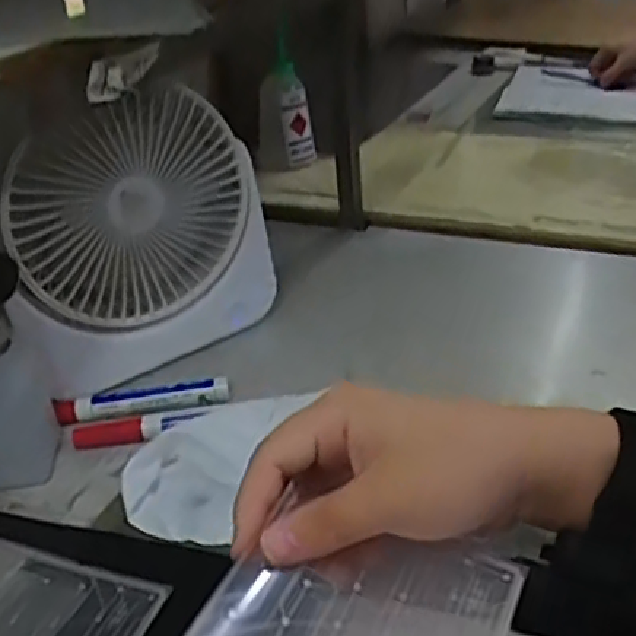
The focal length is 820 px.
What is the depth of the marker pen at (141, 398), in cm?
54.9
